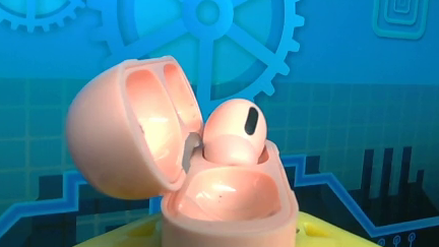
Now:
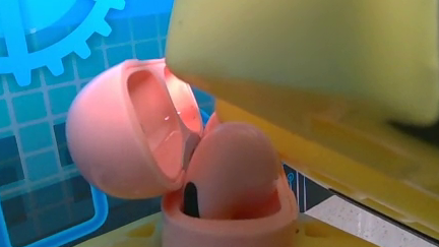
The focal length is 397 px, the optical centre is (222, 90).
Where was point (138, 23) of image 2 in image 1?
[296, 89]
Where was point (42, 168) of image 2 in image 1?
hidden
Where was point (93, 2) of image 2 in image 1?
[266, 66]
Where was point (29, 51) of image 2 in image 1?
[211, 99]
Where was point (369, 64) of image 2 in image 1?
out of view
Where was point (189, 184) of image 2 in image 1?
moved
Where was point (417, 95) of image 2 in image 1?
out of view
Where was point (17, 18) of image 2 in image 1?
[209, 71]
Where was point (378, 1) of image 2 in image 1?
out of view
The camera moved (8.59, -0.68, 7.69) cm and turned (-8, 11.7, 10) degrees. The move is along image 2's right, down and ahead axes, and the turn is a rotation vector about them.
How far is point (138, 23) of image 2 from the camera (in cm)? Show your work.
Match in image 1: (296, 89)
Lens distortion: small
With the camera's turn undone = (296, 89) rotated by (8, -11.7, -10) degrees = (209, 28)
Shift in x = 209 − 138 = 71 px
Pixels from centre = 209 − 222 = -13 px
Depth = (focal length × move right − pixels from centre × move ahead) / shift = (397 × 8.59 − (-13) × 7.69) / 71 = (3410.23 − (-99.97)) / 71 = 3510.2 / 71 = 49.4 cm
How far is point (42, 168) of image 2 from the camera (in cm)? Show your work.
Match in image 1: hidden, so can't triangulate
Depth by eye ≈ 45.4 cm
